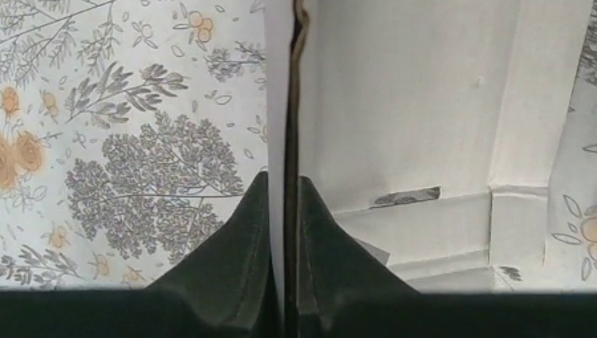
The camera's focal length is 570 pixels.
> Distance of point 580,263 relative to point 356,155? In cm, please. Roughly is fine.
11 cm
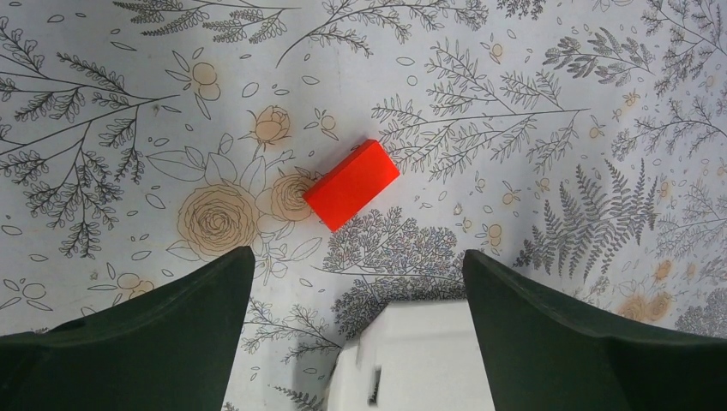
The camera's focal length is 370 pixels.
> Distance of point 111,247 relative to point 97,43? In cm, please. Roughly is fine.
9 cm
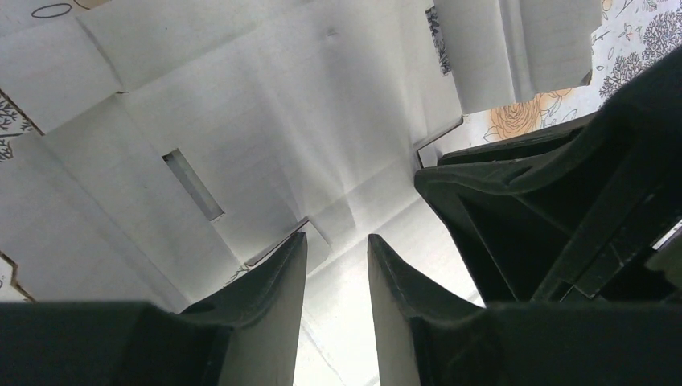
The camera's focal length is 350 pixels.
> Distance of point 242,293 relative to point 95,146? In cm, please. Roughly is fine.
7 cm
